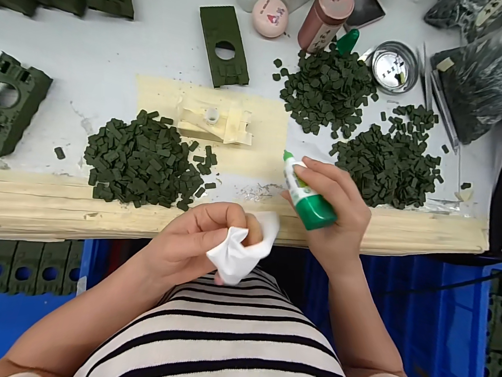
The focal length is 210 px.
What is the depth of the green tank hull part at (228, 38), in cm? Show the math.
Edge pixels: (216, 6), (231, 84)
True span ≈ 10.4 cm
Span in pixels = √((231 − 216)² + (84 − 6)²) = 79 px
Distance = focal length × true span ÷ span in pixels = 210 × 10.4 ÷ 79 = 27.6 cm
